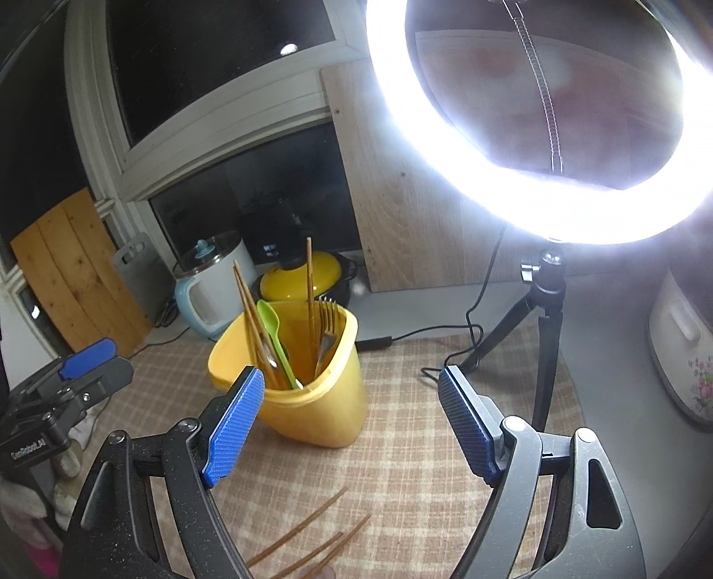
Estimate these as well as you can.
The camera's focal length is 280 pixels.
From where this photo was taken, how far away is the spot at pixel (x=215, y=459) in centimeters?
6.2 centimeters
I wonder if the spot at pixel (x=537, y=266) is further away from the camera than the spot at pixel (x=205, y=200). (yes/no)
no
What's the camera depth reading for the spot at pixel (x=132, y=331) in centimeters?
55.9 centimeters
